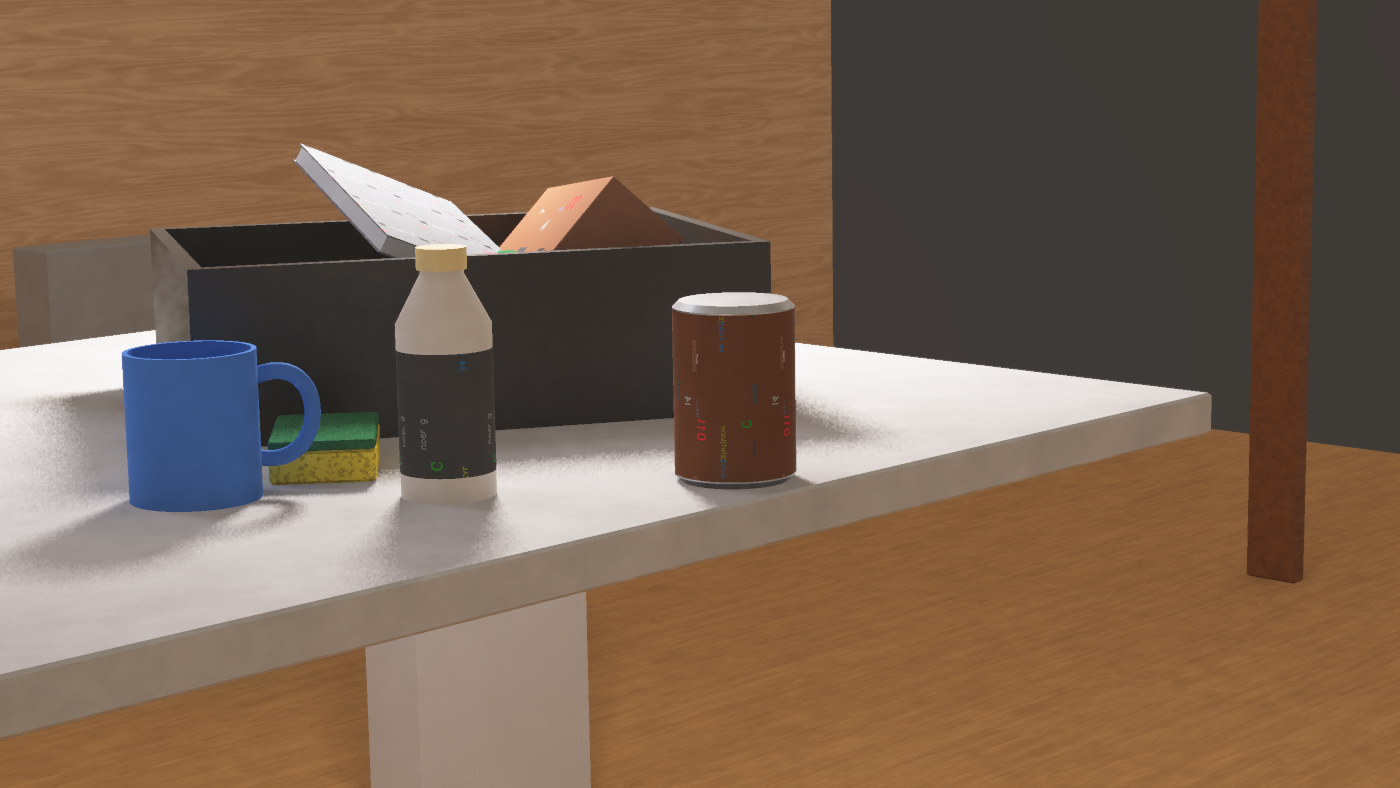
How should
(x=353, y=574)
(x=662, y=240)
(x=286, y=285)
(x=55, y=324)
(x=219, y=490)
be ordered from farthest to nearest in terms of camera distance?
(x=55, y=324) → (x=662, y=240) → (x=286, y=285) → (x=219, y=490) → (x=353, y=574)

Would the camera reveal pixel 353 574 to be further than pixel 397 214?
No

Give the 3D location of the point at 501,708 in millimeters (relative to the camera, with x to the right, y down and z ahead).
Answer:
(-275, 435, 3369)

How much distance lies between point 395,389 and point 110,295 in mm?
2656

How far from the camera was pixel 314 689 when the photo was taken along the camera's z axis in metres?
4.24

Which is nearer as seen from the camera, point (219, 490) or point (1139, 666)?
point (219, 490)

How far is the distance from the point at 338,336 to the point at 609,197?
222 mm

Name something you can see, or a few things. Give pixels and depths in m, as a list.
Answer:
- can [734,390]: 1.438 m
- bottle [445,384]: 1.412 m

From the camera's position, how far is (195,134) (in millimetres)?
5145

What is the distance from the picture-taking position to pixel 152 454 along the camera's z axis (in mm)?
1413

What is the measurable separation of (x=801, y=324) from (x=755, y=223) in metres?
0.37

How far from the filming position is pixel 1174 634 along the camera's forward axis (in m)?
4.50

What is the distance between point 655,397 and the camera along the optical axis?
5.544 ft

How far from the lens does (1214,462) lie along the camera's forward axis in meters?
6.09

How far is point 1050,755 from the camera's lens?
12.507 feet

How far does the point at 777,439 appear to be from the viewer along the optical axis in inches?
57.21

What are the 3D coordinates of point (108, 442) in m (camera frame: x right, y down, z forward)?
(-0.398, 0.033, 1.639)

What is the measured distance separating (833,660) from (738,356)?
298.2 cm
